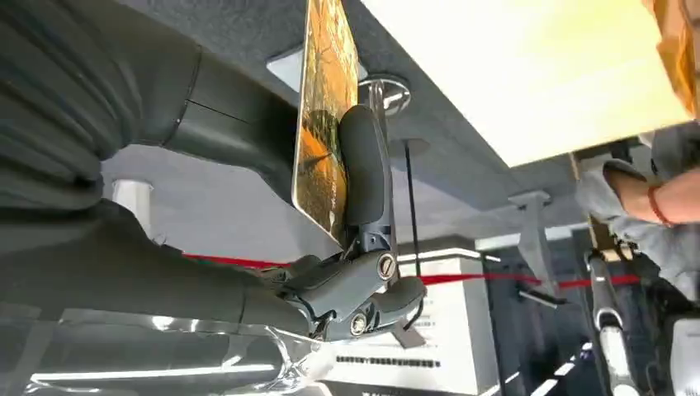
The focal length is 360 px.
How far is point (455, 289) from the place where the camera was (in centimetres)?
504.4

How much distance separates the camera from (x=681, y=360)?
1297 mm

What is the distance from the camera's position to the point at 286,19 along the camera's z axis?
4.068ft

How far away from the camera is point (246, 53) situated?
1380 mm

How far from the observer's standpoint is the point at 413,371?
5.061 m

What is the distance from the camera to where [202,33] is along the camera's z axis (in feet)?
4.179

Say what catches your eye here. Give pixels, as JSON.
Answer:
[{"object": "orange-patterned card", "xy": [322, 124]}]

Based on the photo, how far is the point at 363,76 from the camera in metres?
1.564

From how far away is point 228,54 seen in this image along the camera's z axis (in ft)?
4.531
